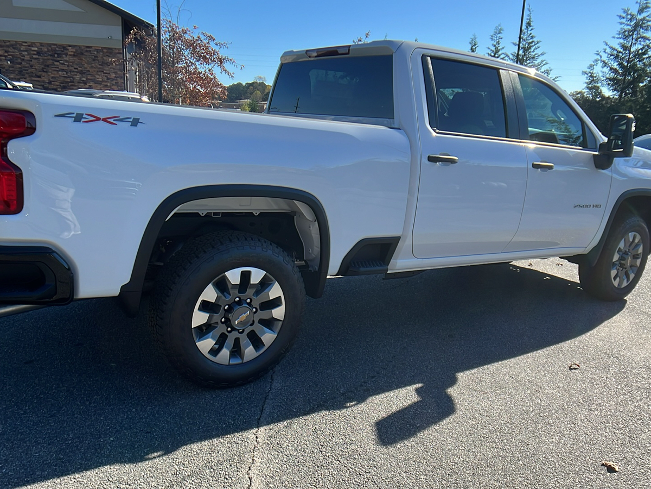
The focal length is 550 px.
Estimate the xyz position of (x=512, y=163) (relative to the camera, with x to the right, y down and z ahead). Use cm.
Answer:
(135, -59, 403)

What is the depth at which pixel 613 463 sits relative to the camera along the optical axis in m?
2.74

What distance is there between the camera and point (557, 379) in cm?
360

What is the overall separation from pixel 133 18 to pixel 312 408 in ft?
75.1

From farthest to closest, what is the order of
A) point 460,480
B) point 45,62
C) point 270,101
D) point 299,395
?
1. point 45,62
2. point 270,101
3. point 299,395
4. point 460,480

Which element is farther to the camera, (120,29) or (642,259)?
(120,29)

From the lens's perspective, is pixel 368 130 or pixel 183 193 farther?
pixel 368 130

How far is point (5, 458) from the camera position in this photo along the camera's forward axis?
91.6 inches

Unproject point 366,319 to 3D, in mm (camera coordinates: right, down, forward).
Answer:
(328, 603, 4435)

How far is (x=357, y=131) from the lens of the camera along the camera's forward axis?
3265 millimetres

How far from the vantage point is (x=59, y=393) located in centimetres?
291

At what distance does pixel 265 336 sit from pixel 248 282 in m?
0.36

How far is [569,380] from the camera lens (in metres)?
3.60

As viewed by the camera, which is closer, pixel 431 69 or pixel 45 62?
pixel 431 69

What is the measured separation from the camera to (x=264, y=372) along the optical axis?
10.5 ft

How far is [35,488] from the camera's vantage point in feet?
7.18

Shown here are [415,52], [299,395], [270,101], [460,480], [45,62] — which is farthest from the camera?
[45,62]

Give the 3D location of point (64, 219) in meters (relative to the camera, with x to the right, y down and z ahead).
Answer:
(-1.19, -0.11, 2.45)

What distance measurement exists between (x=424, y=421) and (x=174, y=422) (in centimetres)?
132

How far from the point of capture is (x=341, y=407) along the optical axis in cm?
304

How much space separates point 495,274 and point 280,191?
12.5 feet

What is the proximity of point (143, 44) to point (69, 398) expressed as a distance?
22366 millimetres

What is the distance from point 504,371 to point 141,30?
2284 cm
